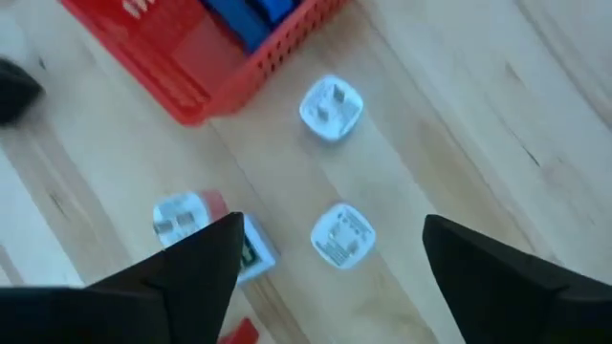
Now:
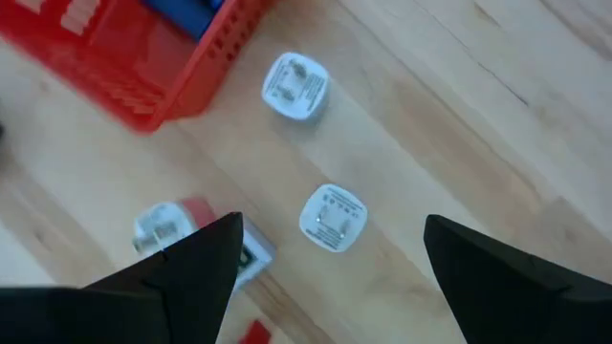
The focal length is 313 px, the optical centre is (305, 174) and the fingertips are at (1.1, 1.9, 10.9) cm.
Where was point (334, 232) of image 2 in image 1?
[341, 250]
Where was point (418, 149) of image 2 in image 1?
[430, 187]
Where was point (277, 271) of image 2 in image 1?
[277, 276]
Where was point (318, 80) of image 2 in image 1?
[353, 107]
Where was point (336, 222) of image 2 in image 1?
[345, 241]
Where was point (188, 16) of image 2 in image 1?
[242, 21]
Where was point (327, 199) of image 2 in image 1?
[341, 217]
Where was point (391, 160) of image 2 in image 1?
[404, 192]
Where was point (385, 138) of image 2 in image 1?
[402, 171]
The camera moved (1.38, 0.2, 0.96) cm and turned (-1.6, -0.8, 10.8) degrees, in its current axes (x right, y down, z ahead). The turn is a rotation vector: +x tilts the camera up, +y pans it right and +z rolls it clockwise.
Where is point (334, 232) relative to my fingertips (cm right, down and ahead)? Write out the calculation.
In image 1: (341, 250)
Lens distortion: small
With the camera's turn undone = (341, 250) rotated by (1.6, 0.8, -10.8) degrees = (358, 233)
Parallax in x = 358 − 334 = 24 px
Pixels from centre = 358 − 305 = 53 px
Depth = (focal length × move right − pixels from centre × move ahead) ÷ parallax = (313 × 1.38 − 53 × 0.96) ÷ 24 = (431.94 − 50.88) ÷ 24 = 381.06 ÷ 24 = 15.9 cm
Right of the camera = (x − centre x) × depth ÷ focal length = (334 − 305) × 15.9 ÷ 313 = 1.5 cm
Down from the camera = (y − centre y) × depth ÷ focal length = (232 − 174) × 15.9 ÷ 313 = 2.9 cm
Offset = (right, down, depth) − fingertips = (1.5, 2.9, 15.9) − (1.1, 1.9, 10.9) = (0.4, 1.0, 5.0) cm
Between the fingers? no
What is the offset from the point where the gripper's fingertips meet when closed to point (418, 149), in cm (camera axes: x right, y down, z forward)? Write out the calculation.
In image 1: (430, 187)
Lens distortion: small
With the camera's turn undone = (430, 187) rotated by (1.6, 0.8, -10.8) degrees = (435, 154)
Parallax in x = 435 − 418 = 17 px
Pixels from centre = 435 − 305 = 130 px
Depth = (focal length × move right − pixels from centre × move ahead) ÷ parallax = (313 × 1.38 − 130 × 0.96) ÷ 17 = (431.94 − 124.8) ÷ 17 = 307.14 ÷ 17 = 18.1 cm
Right of the camera = (x − centre x) × depth ÷ focal length = (418 − 305) × 18.1 ÷ 313 = 6.5 cm
Down from the camera = (y − centre y) × depth ÷ focal length = (149 − 174) × 18.1 ÷ 313 = -1.4 cm
Offset = (right, down, depth) − fingertips = (6.5, -1.4, 18.1) − (1.1, 1.9, 10.9) = (5.4, -3.3, 7.2) cm
Between the fingers? no
